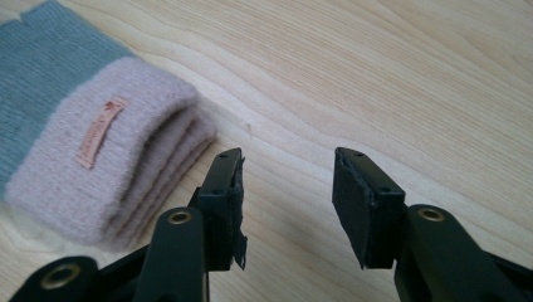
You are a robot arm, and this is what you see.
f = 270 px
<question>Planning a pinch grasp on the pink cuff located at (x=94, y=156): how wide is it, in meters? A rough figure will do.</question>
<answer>0.08 m</answer>
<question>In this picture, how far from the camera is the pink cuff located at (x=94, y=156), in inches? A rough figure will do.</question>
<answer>4 in</answer>
